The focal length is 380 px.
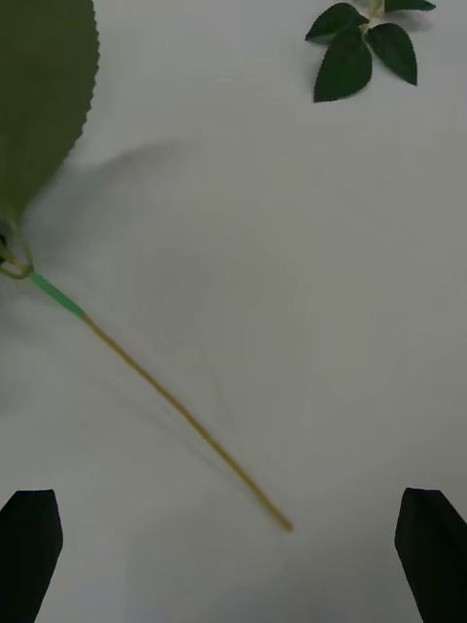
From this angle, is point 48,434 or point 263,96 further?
point 263,96

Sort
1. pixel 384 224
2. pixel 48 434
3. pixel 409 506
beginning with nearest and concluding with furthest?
pixel 409 506 < pixel 48 434 < pixel 384 224

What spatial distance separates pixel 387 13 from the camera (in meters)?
0.323

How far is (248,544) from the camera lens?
0.596ft

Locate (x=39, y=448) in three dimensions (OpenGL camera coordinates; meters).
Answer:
(-0.090, -0.064, -0.177)

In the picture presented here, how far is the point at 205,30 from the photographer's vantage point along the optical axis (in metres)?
0.279

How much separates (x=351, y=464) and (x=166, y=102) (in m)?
0.251

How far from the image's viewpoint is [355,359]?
22.2 cm

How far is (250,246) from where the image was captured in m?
0.231

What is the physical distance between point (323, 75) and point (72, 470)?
0.303 meters

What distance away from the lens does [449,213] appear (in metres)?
0.270

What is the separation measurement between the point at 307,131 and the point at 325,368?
167 millimetres

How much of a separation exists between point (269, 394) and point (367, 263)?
0.107 metres

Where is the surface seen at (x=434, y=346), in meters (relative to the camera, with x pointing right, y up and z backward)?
(0.126, -0.021, -0.235)

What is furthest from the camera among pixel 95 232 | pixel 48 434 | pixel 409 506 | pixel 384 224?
pixel 384 224

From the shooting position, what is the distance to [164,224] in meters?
0.225

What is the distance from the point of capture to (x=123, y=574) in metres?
0.168

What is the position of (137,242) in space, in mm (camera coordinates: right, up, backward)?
(-53, 39, -218)

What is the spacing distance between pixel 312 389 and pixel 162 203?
139 mm

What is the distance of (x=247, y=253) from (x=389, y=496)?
0.510 ft

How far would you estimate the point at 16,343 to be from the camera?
0.189 meters

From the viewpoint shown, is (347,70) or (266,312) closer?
(266,312)

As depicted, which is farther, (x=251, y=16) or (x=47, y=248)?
(x=251, y=16)
